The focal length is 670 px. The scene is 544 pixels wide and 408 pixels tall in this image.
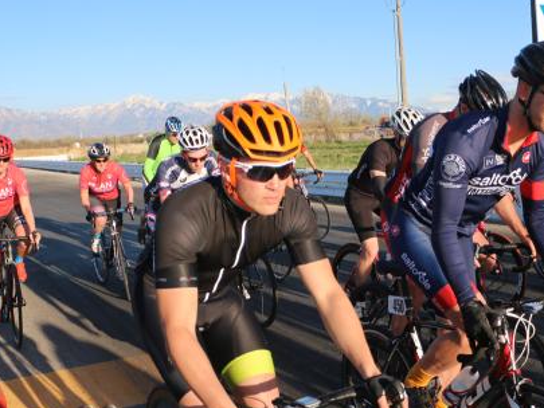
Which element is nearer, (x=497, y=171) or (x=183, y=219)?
(x=183, y=219)

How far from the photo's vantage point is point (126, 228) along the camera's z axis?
15.1 m

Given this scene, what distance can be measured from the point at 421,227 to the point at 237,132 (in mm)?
1781

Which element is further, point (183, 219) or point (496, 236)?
point (496, 236)

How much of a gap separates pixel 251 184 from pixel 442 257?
1.15 meters

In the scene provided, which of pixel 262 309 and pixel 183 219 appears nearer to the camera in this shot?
pixel 183 219

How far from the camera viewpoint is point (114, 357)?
618 centimetres

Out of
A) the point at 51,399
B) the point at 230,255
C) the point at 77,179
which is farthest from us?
the point at 77,179

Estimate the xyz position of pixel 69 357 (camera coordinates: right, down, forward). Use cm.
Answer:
(-188, 143, 627)

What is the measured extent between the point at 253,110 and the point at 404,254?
1.69 metres

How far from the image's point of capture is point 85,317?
780 cm

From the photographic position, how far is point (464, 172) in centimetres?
338

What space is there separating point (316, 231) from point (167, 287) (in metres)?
0.80

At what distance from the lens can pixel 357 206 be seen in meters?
6.76

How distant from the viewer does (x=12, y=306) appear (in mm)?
6939

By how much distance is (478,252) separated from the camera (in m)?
5.61

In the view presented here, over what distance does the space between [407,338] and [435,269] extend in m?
0.55

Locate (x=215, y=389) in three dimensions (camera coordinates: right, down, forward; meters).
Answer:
(-0.21, 0.68, 2.47)

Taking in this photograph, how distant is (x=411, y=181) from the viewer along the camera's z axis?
422 centimetres

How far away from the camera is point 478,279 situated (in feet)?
17.0

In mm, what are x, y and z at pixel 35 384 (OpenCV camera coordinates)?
(-1949, 1491, 5590)

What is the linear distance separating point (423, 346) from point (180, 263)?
1925 mm

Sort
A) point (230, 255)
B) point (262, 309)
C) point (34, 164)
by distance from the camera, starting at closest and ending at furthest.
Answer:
point (230, 255)
point (262, 309)
point (34, 164)
